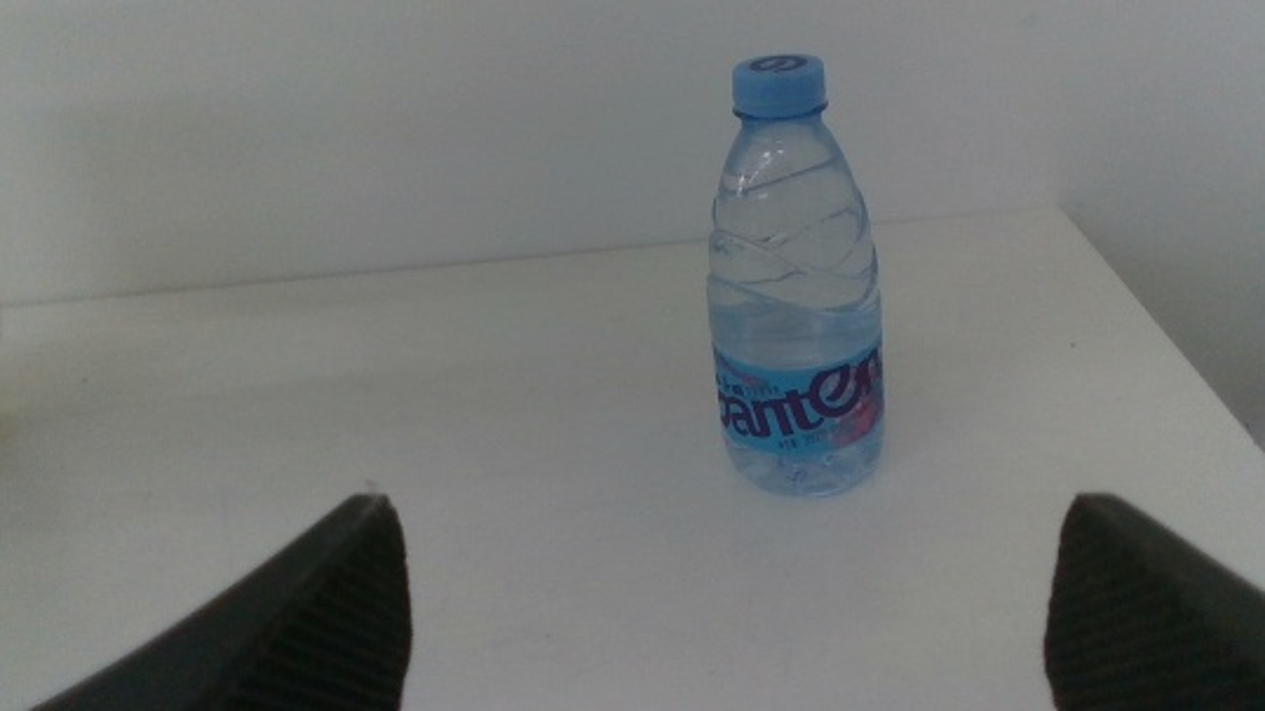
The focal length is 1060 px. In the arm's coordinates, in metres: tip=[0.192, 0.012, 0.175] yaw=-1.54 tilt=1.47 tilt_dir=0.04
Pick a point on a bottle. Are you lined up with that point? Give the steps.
Bottle: at (792, 289)
Where the gripper would land if it went straight down: below the image
Error right in the image ≈ 0.027 m
Error up in the image ≈ 0.240 m
Image right, in the arm's axes = (cos(yaw), sin(yaw)) = (cos(-1.54), sin(-1.54)) = (0.031, -1.000)
Image up, in the arm's axes = (-sin(yaw), cos(yaw)) = (1.000, 0.031)
Move = error right * image right + error up * image up = 0.027 * (0.031, -1.000) + 0.240 * (1.000, 0.031) = (0.241, -0.020) m
New position = tip + move = (0.192, 0.012) + (0.241, -0.020) = (0.433, -0.008) m
Length of the move = sqrt(0.241^2 + (-0.020)^2) = 0.242 m
Lined up (within 0.02 m)? 0.242 >= 0.02, so no
